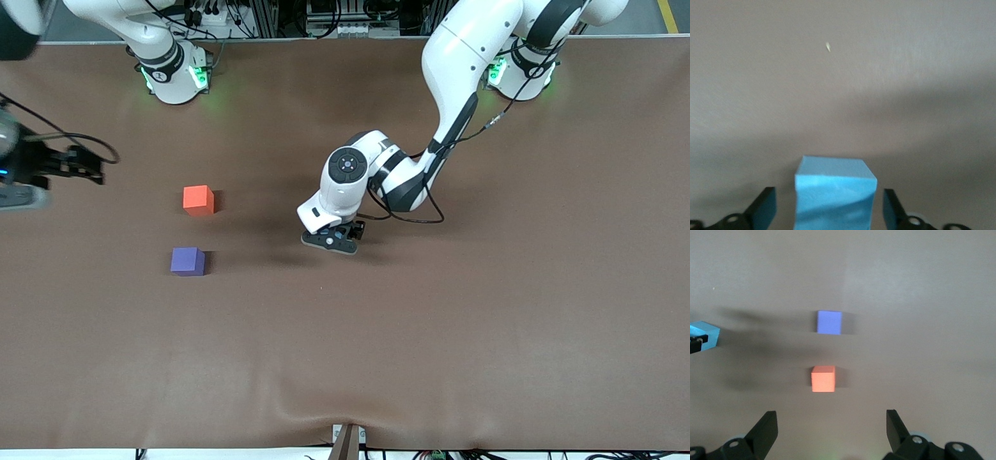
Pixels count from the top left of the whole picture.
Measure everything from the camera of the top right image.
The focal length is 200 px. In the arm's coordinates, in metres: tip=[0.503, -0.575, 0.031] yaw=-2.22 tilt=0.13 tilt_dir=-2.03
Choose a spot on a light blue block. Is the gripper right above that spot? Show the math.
Light blue block: pixel (833, 206)
Where the gripper would land: (829, 202)
Offset right in the image ≈ 0.001 m
Offset up in the image ≈ 0.005 m
Image right, in the arm's axes = (cos(yaw), sin(yaw)) = (cos(-2.22), sin(-2.22)) = (-0.605, -0.797)
Image up, in the arm's axes = (-sin(yaw), cos(yaw)) = (0.797, -0.605)
Move = offset right × image right + offset up × image up = 0.001 × (-0.605, -0.797) + 0.005 × (0.797, -0.605) = (0.003, -0.004) m
Target = tip + move = (0.503, -0.575) + (0.003, -0.004) = (0.506, -0.579) m
Length of the move = √(0.003² + (-0.004)²) = 0.005 m
Lined up (within 0.02 m)? 0.005 < 0.02, so yes
